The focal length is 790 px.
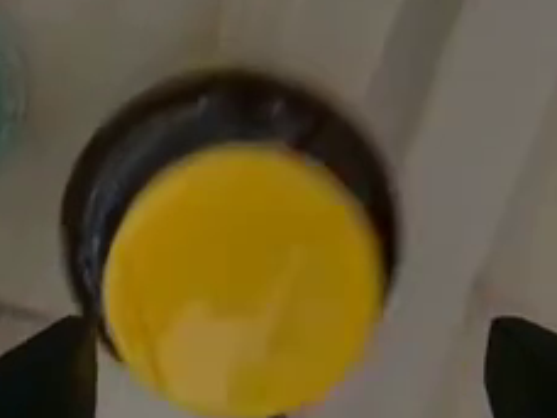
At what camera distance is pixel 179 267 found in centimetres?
13.3

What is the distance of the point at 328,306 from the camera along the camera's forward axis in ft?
0.446

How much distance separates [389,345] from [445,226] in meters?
0.056

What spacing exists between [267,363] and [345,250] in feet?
0.078

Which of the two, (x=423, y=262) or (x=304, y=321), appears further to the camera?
(x=423, y=262)

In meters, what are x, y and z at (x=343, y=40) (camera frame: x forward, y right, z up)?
(0.262, 0.021, 0.055)

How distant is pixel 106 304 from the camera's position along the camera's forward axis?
0.459 feet

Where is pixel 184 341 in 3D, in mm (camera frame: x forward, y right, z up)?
(135, -16, -23)

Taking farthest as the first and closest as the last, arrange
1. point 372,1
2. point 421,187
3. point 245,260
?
point 421,187 > point 372,1 > point 245,260

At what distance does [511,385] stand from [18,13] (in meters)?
0.205

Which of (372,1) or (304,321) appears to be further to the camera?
(372,1)

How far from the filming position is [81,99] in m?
0.257

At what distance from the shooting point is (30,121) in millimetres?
256

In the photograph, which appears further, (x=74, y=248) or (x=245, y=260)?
(x=74, y=248)

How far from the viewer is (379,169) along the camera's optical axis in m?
0.173

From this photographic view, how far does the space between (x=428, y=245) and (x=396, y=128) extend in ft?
0.166

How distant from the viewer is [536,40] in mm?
315

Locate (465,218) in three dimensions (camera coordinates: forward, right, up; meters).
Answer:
(0.327, 0.075, -0.004)

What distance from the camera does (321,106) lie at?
0.168 metres

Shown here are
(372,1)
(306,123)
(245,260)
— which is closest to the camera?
(245,260)

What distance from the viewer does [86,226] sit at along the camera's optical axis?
0.513 feet

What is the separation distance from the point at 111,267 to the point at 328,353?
4.1cm

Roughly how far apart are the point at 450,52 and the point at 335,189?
194 millimetres
